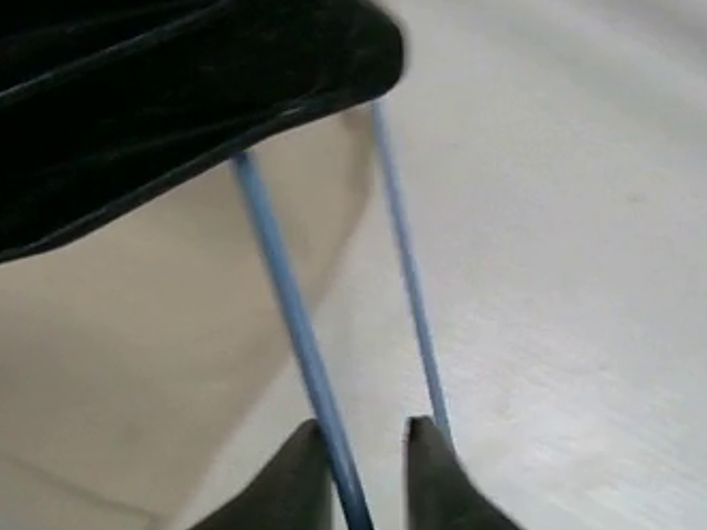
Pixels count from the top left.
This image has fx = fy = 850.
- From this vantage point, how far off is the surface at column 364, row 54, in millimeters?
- 145 mm
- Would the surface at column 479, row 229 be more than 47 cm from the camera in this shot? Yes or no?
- no
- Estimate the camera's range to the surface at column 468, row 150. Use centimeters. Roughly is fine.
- 38 cm
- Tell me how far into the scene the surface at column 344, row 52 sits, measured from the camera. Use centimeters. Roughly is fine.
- 14 cm
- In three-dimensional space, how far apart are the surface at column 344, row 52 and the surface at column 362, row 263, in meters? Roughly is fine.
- 0.22 m
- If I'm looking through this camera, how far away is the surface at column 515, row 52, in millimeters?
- 407 mm
